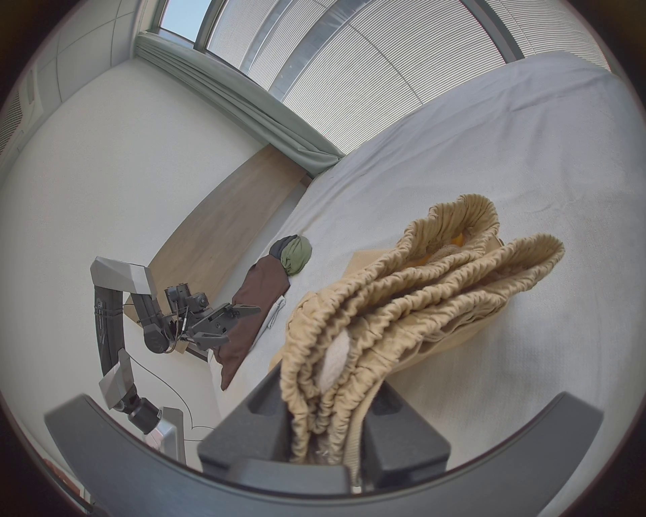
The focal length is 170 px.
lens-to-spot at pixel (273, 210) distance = 111.0 centimeters
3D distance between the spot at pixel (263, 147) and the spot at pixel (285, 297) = 123.7 centimeters
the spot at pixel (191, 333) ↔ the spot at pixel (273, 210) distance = 98.2 centimeters
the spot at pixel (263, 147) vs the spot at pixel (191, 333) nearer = the spot at pixel (191, 333)
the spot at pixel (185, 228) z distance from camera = 80.0 centimeters
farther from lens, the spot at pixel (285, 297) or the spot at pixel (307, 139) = the spot at pixel (307, 139)
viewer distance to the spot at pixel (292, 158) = 116.3 centimeters
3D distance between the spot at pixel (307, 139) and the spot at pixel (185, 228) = 96.4 centimeters
